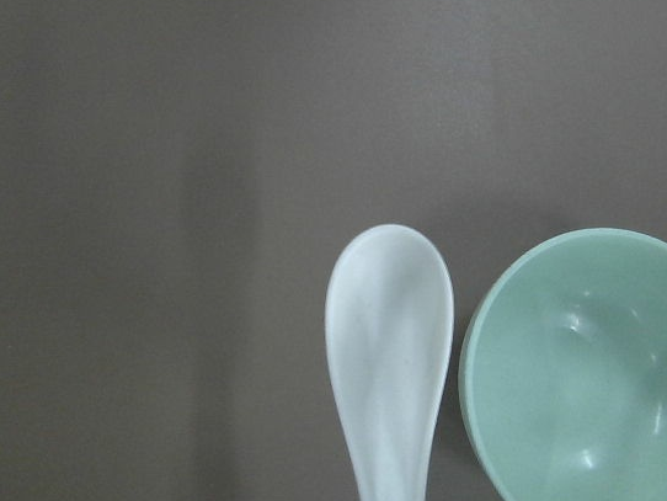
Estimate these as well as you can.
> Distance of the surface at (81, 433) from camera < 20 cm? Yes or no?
no
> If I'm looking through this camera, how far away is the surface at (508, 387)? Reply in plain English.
The camera sees the surface at (508, 387) at a depth of 27.6 cm.
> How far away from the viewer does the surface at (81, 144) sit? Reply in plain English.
The surface at (81, 144) is at a depth of 28.2 cm.
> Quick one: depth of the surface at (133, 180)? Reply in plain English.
As far as I can tell, the surface at (133, 180) is 28.2 cm from the camera.
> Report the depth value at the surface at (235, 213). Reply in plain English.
The range from the camera to the surface at (235, 213) is 28.4 cm.
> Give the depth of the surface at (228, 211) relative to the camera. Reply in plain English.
Along the camera's viewing axis, the surface at (228, 211) is 28.4 cm out.
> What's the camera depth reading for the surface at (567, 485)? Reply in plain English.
From the viewpoint of this photo, the surface at (567, 485) is 26.7 cm away.
